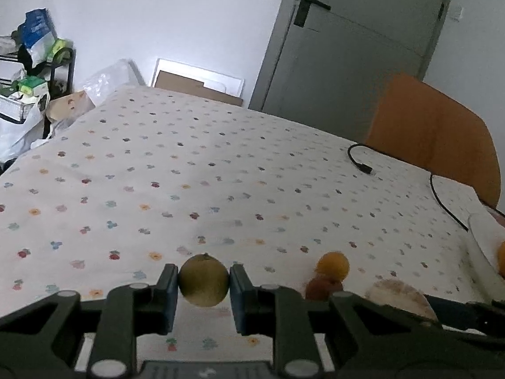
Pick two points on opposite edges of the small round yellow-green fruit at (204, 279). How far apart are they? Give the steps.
Physical size ≈ 2.3 cm
Edge pixels: (190, 302), (217, 260)
Size in pixels = sqrt((217 - 190)^2 + (302 - 260)^2) = 50 px
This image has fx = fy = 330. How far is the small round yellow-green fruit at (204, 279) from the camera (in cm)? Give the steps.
Distance = focal length * physical size / size in pixels = 330 * 2.3 / 50 = 15.2 cm
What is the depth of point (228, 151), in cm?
35.5
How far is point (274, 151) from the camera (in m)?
0.386
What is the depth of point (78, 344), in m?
0.083
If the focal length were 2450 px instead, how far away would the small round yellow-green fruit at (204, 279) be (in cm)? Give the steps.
Distance = focal length * physical size / size in pixels = 2450 * 2.3 / 50 = 112.7 cm
